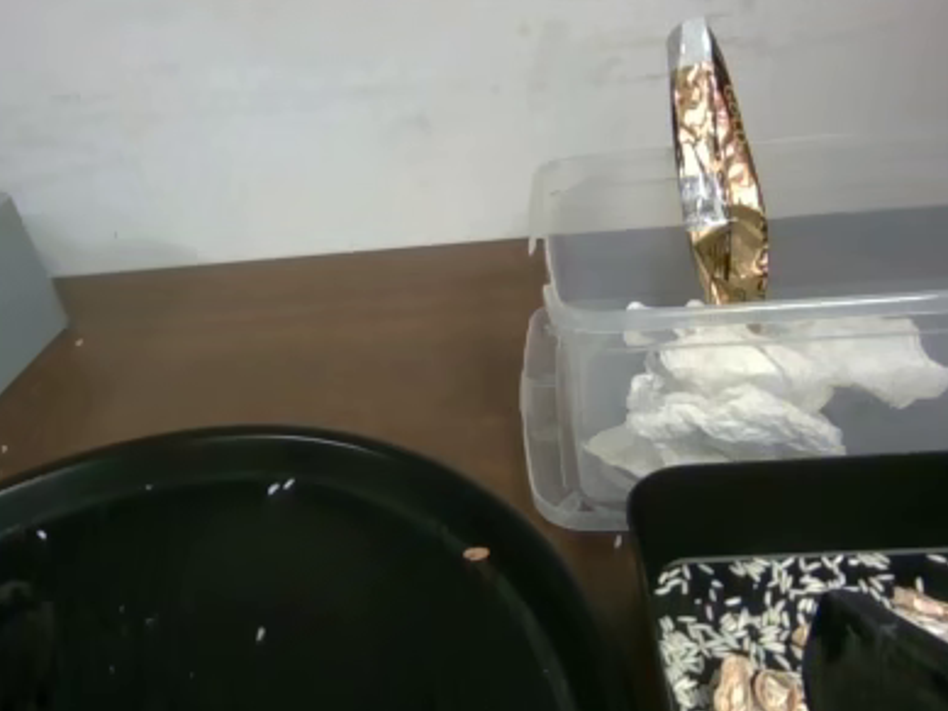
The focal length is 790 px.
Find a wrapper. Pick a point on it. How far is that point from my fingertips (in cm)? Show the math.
Where the fingertips would meet: pixel (422, 627), depth ≈ 9.5 cm
Wrapper: pixel (720, 193), depth ≈ 40.8 cm
Ahead = object depth - fingertip depth = 40.8 - 9.5 = 31.3 cm
Right of the fingertips ≈ 15.3 cm
Down from the fingertips ≈ -10.9 cm
Distance = √(ahead² + right² + down²) = √(31.3² + 15.3² + (-10.9)²) = 36.5 cm
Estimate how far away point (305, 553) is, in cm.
34.3
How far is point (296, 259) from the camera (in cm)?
64.3
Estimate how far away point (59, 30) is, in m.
0.574
